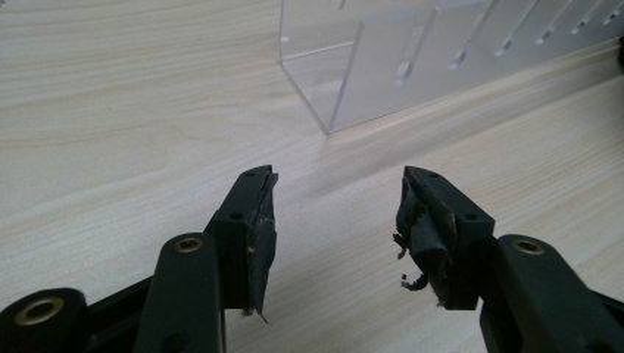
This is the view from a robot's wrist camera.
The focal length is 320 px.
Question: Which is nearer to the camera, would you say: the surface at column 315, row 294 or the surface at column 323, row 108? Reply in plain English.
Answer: The surface at column 315, row 294, by the look of it.

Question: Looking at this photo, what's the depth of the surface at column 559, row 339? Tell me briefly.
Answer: 4.6 centimetres.

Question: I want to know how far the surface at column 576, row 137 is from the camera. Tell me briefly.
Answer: Estimated at 20.7 centimetres.

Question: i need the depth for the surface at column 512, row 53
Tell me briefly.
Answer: Depth: 19.8 centimetres.

